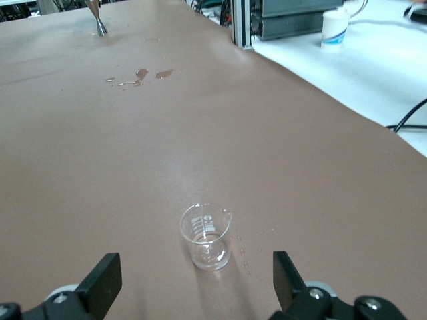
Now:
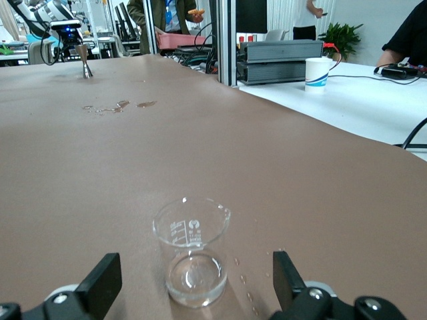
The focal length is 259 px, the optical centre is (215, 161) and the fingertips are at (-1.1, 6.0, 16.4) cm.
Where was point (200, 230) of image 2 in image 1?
[212, 221]
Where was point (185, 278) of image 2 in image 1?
[202, 250]
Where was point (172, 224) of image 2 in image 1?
[193, 219]
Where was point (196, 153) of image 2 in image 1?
[211, 136]
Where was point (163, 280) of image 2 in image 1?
[188, 252]
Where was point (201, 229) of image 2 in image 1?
[213, 220]
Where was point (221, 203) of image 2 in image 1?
[226, 205]
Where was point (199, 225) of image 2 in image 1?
[212, 218]
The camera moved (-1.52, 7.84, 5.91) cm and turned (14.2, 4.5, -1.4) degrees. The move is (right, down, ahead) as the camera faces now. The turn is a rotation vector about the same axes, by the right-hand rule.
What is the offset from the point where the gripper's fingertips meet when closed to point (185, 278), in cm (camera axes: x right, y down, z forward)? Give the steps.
Match in image 1: (202, 250)
Lens distortion: small
With the camera's turn undone = (202, 250) rotated by (-14.2, -4.5, 1.4) degrees = (175, 331)
Shift in y = 331 - 278 = 53 px
Pixels from centre = 331 - 161 = 170 px
Depth = (focal length × move down - pixels from centre × move ahead) / shift = (259 × 7.84 - 170 × 5.91) / 53 = (2030.56 - 1004.7) / 53 = 1025.86 / 53 = 19.4 cm
Right of the camera = (x - centre x) × depth / focal length = (185 - 215) × 19.4 / 259 = -2.2 cm
Down from the camera = (y - centre y) × depth / focal length = (278 - 161) × 19.4 / 259 = 8.8 cm
Offset = (right, down, depth) - fingertips = (-2.2, 8.8, 19.4) - (-1.1, 6.0, 16.4) = (-1.1, 2.8, 3.0) cm
Is that point where the fingertips would close? no
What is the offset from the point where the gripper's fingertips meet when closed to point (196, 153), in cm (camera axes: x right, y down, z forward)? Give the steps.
Match in image 1: (211, 136)
Lens distortion: small
With the camera's turn undone = (211, 136) rotated by (-14.2, -4.5, 1.4) degrees = (190, 200)
Shift in y = 200 - 153 = 47 px
Pixels from centre = 200 - 161 = 39 px
Depth = (focal length × move down - pixels from centre × move ahead) / shift = (259 × 7.84 - 39 × 5.91) / 47 = (2030.56 - 230.49) / 47 = 1800.07 / 47 = 38.3 cm
Right of the camera = (x - centre x) × depth / focal length = (196 - 215) × 38.3 / 259 = -2.8 cm
Down from the camera = (y - centre y) × depth / focal length = (153 - 161) × 38.3 / 259 = -1.2 cm
Offset = (right, down, depth) - fingertips = (-2.8, -1.2, 38.3) - (-1.1, 6.0, 16.4) = (-1.7, -7.2, 21.9) cm
Is that point where the fingertips would close? no
